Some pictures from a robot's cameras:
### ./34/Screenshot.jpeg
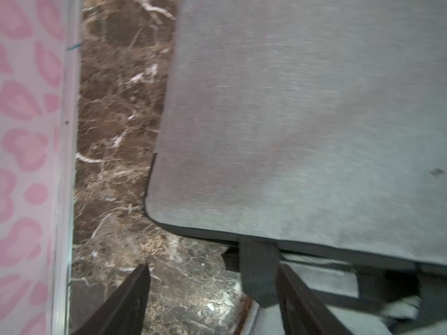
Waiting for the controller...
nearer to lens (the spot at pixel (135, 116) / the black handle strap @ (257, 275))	the black handle strap @ (257, 275)
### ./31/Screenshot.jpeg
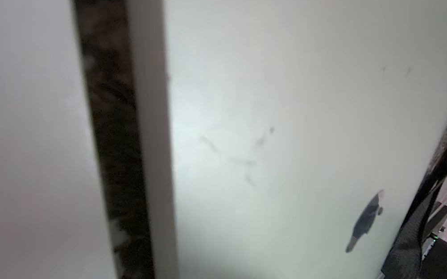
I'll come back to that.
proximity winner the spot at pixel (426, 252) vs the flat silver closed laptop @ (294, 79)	the flat silver closed laptop @ (294, 79)
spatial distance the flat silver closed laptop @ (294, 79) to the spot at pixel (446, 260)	0.47 metres
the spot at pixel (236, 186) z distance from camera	0.06 metres
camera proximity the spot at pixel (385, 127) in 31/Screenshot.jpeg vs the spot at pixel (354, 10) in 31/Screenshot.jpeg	the spot at pixel (354, 10) in 31/Screenshot.jpeg
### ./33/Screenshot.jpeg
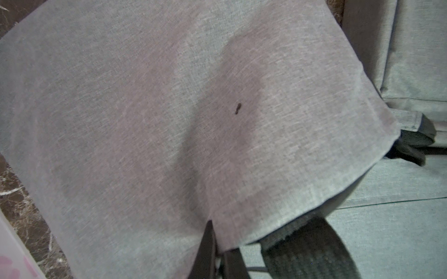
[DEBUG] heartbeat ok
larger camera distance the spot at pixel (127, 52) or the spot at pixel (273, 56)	the spot at pixel (127, 52)
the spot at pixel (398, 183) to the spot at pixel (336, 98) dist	0.23 metres
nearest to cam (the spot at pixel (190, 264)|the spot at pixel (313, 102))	the spot at pixel (313, 102)
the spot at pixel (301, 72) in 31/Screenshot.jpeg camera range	0.06 metres
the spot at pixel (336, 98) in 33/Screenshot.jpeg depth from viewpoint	0.08 metres
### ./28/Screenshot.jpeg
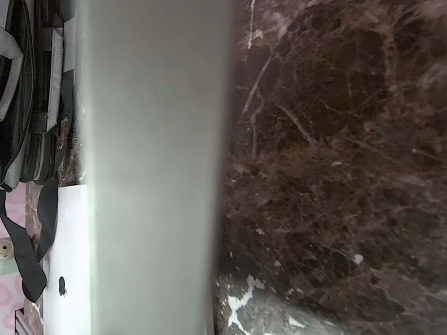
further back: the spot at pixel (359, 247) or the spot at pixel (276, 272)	the spot at pixel (276, 272)
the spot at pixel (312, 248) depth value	0.22 metres
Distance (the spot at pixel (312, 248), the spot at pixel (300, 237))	0.01 metres
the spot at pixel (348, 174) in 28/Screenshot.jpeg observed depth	0.21 metres
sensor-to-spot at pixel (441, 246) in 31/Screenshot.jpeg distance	0.40 metres
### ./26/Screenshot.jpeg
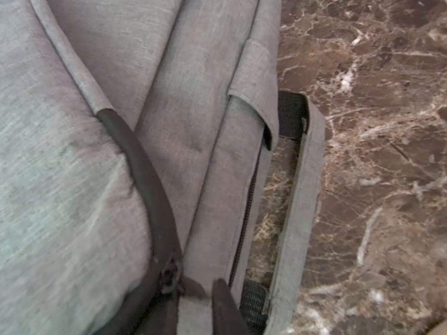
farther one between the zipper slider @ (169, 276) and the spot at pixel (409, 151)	the spot at pixel (409, 151)
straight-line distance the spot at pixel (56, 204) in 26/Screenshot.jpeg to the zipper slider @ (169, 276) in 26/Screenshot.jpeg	0.04 metres
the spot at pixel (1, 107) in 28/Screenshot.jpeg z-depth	0.45 metres
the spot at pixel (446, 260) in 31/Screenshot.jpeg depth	0.39 metres
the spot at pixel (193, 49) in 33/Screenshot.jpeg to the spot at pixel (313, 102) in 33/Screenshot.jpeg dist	0.09 metres
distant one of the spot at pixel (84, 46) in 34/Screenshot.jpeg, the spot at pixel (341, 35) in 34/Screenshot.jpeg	the spot at pixel (84, 46) in 34/Screenshot.jpeg
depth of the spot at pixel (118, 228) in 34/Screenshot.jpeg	0.25 metres
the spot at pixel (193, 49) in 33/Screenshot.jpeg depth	0.12 metres
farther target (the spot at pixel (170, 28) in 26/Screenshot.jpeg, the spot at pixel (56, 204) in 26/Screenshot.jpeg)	the spot at pixel (170, 28) in 26/Screenshot.jpeg
